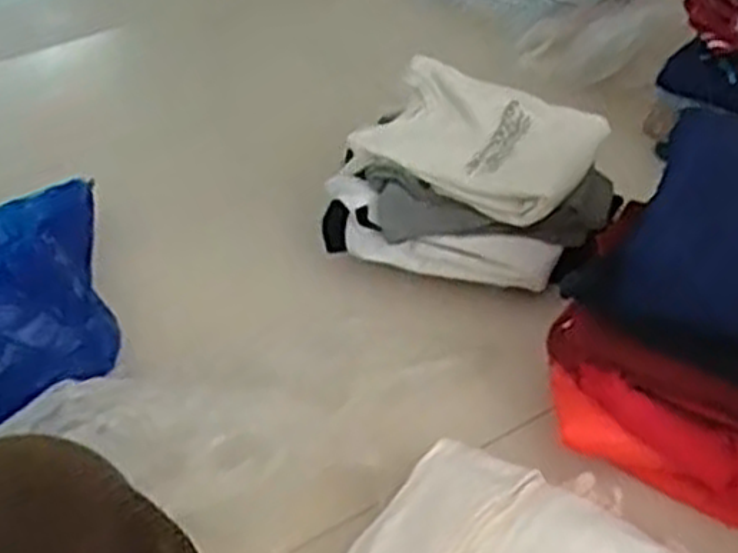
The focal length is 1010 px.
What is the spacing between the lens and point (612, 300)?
0.850 m

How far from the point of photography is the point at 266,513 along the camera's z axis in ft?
2.955

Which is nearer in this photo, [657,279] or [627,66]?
[657,279]

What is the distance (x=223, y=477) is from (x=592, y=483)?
32.2 cm

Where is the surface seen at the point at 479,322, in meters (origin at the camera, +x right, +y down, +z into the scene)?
(0.120, 0.049, 1.086)

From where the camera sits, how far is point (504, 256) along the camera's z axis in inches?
43.02

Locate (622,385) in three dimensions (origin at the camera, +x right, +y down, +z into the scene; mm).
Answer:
(234, 100, 914)

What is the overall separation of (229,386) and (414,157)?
0.343 m

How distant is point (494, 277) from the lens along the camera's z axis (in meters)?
1.082

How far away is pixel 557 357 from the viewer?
903mm

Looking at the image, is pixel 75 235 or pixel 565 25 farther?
pixel 565 25

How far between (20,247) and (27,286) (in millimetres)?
53

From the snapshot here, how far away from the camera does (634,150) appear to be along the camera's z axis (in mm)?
1353

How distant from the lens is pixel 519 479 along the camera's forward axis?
86.6 centimetres

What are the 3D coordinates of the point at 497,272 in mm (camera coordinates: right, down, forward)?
(139, -5, 1084)

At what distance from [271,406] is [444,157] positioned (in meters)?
0.364

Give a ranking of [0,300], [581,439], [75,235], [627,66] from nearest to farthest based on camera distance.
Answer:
[581,439], [0,300], [75,235], [627,66]

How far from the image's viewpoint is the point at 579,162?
1102 mm

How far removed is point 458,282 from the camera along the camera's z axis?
3.653 feet

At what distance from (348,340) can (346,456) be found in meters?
0.153

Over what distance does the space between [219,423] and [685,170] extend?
0.477 meters

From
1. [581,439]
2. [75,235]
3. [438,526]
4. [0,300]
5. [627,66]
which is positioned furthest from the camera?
[627,66]

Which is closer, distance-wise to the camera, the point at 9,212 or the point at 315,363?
the point at 315,363
